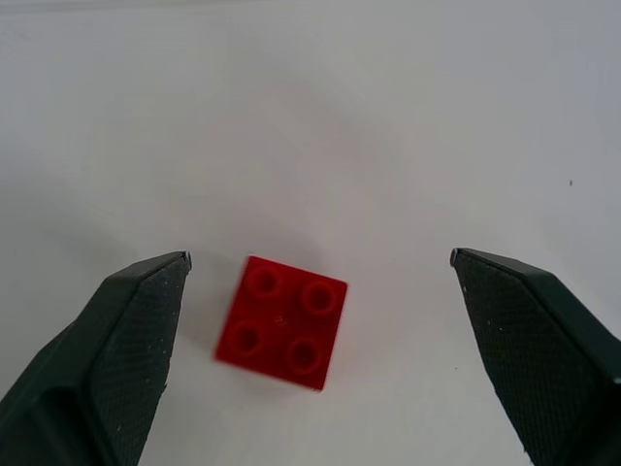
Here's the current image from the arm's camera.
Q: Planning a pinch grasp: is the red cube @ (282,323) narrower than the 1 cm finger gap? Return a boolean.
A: false
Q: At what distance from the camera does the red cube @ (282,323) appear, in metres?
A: ~0.111 m
